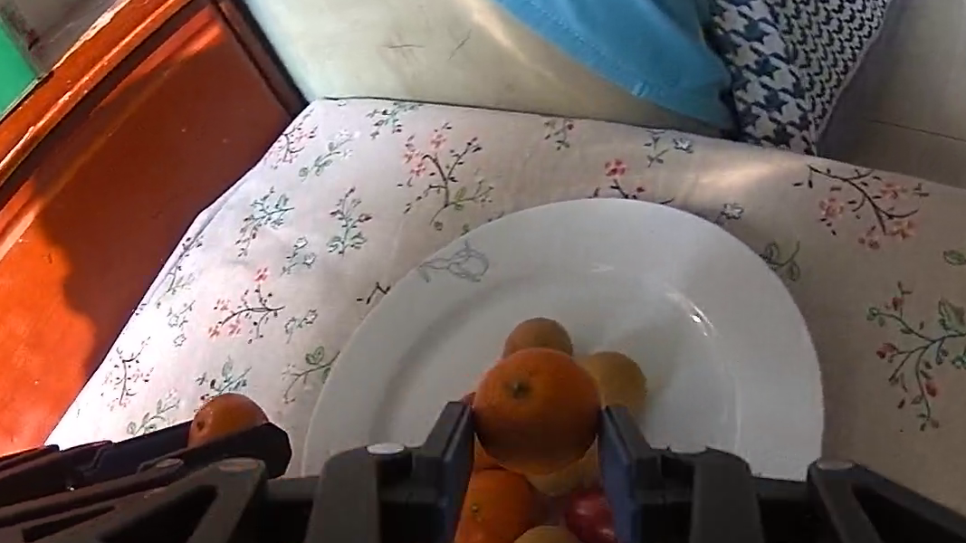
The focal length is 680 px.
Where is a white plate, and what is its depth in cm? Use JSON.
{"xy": [655, 283], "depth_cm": 26.7}
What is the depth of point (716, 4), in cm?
35.0
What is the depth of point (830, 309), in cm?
23.7
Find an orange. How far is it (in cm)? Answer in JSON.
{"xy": [539, 402], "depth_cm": 13.3}
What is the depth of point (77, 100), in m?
0.35
